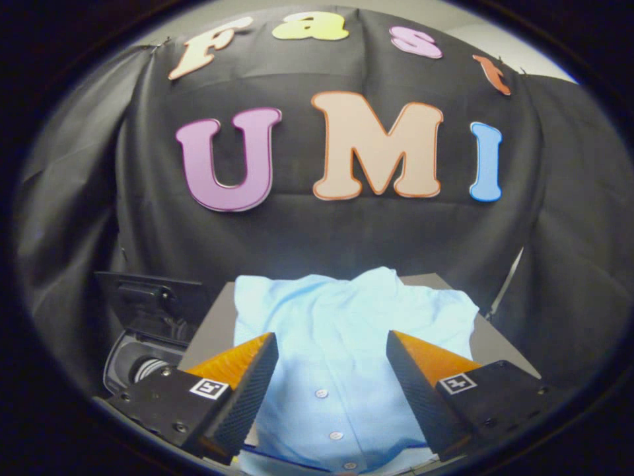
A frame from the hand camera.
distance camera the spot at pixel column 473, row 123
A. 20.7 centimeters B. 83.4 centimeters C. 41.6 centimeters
C
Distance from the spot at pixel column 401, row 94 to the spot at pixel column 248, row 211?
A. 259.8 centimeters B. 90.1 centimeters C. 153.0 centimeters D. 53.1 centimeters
D
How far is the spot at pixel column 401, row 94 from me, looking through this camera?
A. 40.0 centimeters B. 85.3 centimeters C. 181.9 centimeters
A
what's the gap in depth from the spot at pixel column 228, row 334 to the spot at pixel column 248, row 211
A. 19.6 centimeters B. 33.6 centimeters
B
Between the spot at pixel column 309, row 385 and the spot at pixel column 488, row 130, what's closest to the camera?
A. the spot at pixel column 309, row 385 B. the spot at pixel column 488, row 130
A
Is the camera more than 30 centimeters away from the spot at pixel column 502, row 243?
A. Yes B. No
A
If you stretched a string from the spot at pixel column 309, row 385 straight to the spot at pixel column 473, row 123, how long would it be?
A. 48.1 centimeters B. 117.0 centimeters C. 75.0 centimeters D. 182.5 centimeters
C
